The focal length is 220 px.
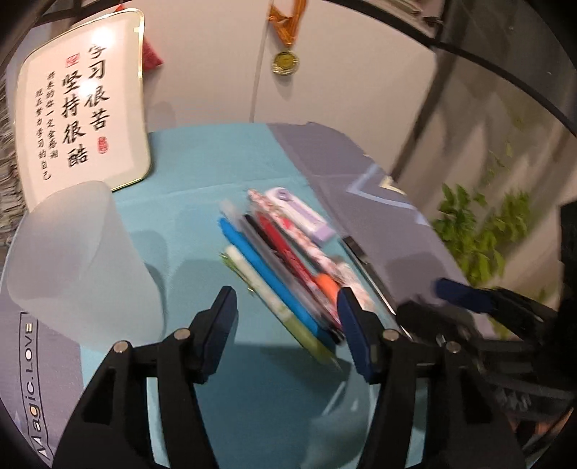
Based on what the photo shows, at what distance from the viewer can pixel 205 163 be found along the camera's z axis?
0.254m

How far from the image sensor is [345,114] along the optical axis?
547 millimetres

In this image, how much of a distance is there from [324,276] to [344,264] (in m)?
0.023

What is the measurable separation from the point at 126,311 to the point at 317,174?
25.6 centimetres

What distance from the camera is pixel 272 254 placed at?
173mm

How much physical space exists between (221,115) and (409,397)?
0.591 meters

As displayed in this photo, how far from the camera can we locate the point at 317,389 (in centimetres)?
12.0

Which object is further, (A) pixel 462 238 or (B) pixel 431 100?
(B) pixel 431 100

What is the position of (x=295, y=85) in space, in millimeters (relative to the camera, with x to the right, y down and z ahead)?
(14, -372, 457)

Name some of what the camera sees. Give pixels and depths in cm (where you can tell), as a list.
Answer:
- medal (285, 63): 39.4 cm
- translucent white cup (83, 253)
- purple-white correction tape (303, 213): 20.5 cm
- framed calligraphy plaque (79, 119)
- teal cloth (202, 217): 19.8 cm

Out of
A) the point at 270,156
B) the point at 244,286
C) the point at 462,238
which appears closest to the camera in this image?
the point at 244,286

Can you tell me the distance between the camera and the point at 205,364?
0.215 ft

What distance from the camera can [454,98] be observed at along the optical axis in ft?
1.545

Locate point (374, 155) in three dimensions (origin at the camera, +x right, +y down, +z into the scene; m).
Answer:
(0.294, -0.278, 0.688)

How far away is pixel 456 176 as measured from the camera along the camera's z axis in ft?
1.795

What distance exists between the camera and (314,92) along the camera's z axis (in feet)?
1.577

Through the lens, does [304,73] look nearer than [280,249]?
No

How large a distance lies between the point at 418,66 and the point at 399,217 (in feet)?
1.896
